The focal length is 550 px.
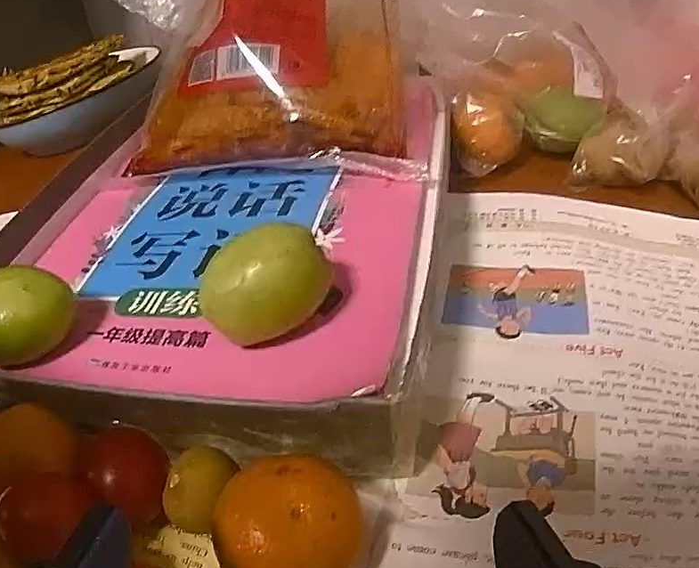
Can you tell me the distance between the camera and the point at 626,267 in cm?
23.2

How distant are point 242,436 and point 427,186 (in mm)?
174

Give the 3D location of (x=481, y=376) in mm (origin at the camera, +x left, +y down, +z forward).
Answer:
(-49, 33, 195)

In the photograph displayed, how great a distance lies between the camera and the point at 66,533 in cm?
12.4

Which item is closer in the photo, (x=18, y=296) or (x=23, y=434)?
(x=23, y=434)

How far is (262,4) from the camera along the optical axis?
0.300 meters

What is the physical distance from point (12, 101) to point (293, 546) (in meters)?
0.509

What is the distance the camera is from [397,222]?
260mm

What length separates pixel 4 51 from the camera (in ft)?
3.055

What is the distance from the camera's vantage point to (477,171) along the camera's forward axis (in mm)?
296

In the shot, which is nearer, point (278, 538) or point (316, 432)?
point (278, 538)

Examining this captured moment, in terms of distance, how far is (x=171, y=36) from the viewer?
0.455 m

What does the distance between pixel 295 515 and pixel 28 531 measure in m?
0.078

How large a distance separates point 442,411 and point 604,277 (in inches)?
4.13

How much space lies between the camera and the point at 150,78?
450 millimetres

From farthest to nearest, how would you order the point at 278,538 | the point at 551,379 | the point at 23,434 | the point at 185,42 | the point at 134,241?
the point at 185,42 → the point at 134,241 → the point at 551,379 → the point at 23,434 → the point at 278,538

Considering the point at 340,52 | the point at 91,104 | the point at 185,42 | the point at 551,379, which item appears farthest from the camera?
the point at 91,104

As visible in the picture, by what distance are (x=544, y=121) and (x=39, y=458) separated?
0.982 ft

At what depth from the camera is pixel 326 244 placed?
25.0cm

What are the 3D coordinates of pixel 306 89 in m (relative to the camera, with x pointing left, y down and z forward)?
(0.022, -0.110, 0.293)

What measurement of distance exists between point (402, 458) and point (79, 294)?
0.181m

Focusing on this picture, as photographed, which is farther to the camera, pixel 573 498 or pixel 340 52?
pixel 340 52

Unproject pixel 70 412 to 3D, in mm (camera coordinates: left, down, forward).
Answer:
(97, 43, 169)
